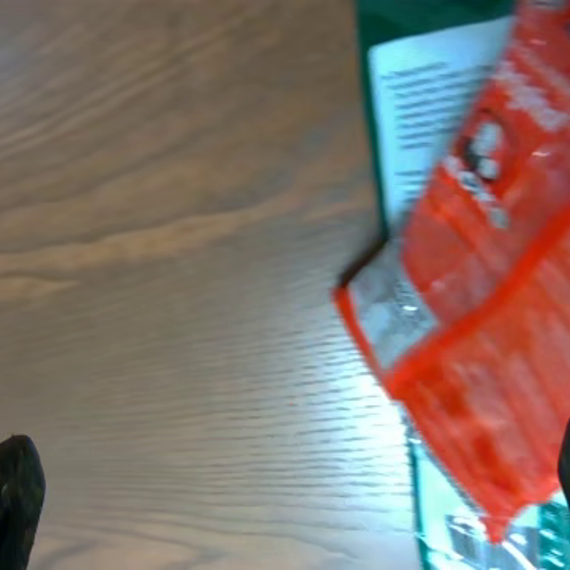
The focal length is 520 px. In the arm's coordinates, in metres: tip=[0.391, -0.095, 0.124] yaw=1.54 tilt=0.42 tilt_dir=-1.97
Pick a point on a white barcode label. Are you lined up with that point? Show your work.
White barcode label: at (396, 322)
Spot straight below the gripper: (385, 325)
Offset right in the picture ≈ 0.003 m
Offset up in the picture ≈ 0.002 m
Picture right, in the arm's axes = (cos(yaw), sin(yaw)) = (cos(1.54), sin(1.54)) = (0.031, 1.000)
Picture up, in the arm's axes = (-sin(yaw), cos(yaw)) = (-1.000, 0.031)
Move = offset right × picture right + offset up × picture up = 0.003 × (0.031, 1.000) + 0.002 × (-1.000, 0.031) = (-0.002, 0.003) m
Goal = tip + move = (0.391, -0.095) + (-0.002, 0.003) = (0.389, -0.092) m
Distance to move = √((-0.002)² + 0.003²) = 0.004 m
Lined up (within 0.02 m)? 0.004 < 0.02, so yes
